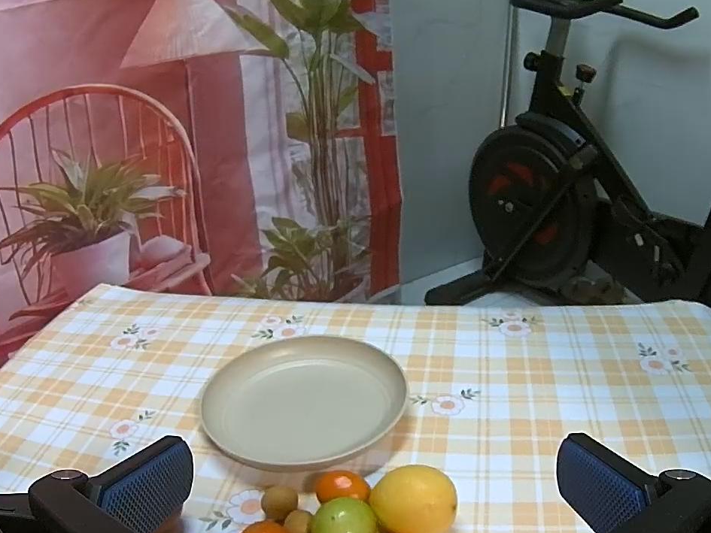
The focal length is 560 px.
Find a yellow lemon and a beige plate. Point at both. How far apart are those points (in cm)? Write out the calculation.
Yellow lemon: pixel (414, 502), depth ~ 37.0 cm
Beige plate: pixel (305, 403), depth ~ 54.2 cm
Offset in the image plane ~ 10.3 cm
Depth offset = 54.2 - 37.0 = 17.2 cm
Total distance = sqrt(offset in the image plane**2 + depth offset**2) = sqrt(10.3**2 + 17.2**2) = 20.0 cm
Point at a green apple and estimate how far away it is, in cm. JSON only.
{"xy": [344, 527], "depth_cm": 36.6}
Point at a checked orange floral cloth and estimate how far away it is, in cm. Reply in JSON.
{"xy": [551, 384], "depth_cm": 55.0}
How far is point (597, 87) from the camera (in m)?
1.523
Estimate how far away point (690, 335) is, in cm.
60.8
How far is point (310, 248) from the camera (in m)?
1.163
